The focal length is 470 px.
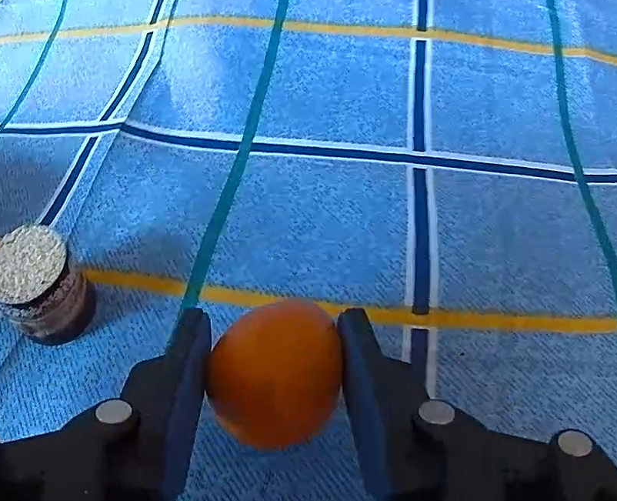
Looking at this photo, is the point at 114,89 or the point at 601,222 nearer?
the point at 601,222

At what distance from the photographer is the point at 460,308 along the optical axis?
15.4 cm

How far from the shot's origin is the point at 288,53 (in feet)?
0.759

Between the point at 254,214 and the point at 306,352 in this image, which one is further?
the point at 254,214

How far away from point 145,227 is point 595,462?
0.552ft

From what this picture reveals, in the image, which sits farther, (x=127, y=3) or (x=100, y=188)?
(x=127, y=3)

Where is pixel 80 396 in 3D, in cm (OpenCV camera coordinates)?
(-7.2, 4.9, 13.5)

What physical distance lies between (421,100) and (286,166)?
78mm

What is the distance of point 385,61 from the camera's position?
22.8 cm

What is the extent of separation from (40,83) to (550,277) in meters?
0.291

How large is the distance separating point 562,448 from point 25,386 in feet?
0.509

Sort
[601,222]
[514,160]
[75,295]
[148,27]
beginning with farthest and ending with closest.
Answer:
[148,27] > [514,160] > [601,222] > [75,295]

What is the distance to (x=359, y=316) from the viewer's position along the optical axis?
11.4 centimetres

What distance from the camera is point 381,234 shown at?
6.92 inches

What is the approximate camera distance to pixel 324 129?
0.693 feet

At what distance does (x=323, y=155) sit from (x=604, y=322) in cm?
13.4

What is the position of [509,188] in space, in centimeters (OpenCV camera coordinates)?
(8.6, -2.5, 18.8)

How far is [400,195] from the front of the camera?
7.36 inches

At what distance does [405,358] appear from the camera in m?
0.145

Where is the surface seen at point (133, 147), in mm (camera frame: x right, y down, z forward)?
(-82, -47, 207)

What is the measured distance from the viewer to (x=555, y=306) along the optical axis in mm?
151

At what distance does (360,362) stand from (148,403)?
43 millimetres

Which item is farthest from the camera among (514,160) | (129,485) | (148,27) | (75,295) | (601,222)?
(148,27)
